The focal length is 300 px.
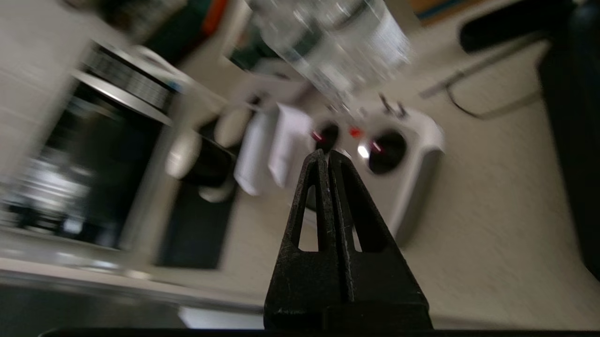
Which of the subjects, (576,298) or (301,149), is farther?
(301,149)

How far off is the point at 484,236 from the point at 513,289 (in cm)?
5.0

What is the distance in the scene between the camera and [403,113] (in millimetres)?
360

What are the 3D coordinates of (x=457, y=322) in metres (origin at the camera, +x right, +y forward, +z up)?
(0.144, 0.276, -0.141)

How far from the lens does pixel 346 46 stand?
402 millimetres

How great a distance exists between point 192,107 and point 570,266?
0.960m

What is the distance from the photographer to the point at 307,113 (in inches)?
20.35

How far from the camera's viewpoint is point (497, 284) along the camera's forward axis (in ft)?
0.873

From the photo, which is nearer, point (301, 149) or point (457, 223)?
point (457, 223)

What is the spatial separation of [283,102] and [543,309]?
0.452m

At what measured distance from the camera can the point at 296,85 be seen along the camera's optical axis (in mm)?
545

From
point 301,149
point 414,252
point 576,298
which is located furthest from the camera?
point 301,149

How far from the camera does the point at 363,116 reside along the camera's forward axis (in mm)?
398

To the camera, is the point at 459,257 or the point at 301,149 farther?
the point at 301,149

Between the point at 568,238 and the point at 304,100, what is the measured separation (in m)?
0.410

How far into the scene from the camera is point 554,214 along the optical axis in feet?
0.851

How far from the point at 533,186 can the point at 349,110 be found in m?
0.233

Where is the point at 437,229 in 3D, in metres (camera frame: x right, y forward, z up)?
(0.146, 0.323, -0.064)

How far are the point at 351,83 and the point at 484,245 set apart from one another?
0.874 feet

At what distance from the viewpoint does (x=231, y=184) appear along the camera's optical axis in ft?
2.156

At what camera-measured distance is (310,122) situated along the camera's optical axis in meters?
0.493

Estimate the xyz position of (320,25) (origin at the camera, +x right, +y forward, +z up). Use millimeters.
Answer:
(26, 376, 179)

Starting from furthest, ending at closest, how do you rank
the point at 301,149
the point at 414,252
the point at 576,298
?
the point at 301,149 > the point at 414,252 > the point at 576,298
